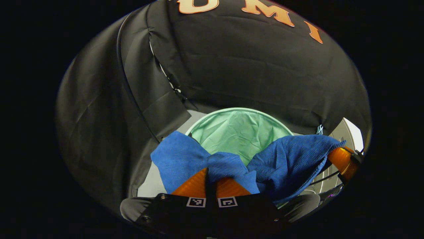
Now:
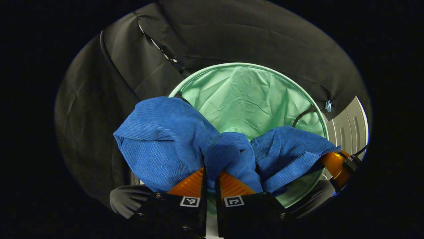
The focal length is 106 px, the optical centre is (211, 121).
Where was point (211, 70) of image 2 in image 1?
[213, 115]
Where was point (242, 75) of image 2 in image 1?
[237, 117]
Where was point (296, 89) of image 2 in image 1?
[280, 127]
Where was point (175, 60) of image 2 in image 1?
[179, 90]
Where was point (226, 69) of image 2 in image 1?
[224, 114]
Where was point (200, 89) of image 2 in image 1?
[203, 129]
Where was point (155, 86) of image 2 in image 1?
[160, 112]
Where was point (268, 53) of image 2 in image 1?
[263, 88]
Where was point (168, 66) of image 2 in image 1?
[172, 96]
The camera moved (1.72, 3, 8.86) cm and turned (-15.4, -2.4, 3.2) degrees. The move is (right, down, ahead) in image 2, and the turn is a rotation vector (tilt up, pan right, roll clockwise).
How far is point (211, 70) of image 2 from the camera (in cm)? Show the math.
Same point in image 1: (213, 115)
Lens distortion: too large to triangulate
Depth ~ 23.3 cm
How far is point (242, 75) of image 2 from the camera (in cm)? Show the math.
Same point in image 1: (237, 117)
Lens distortion: too large to triangulate
Depth ~ 27.1 cm
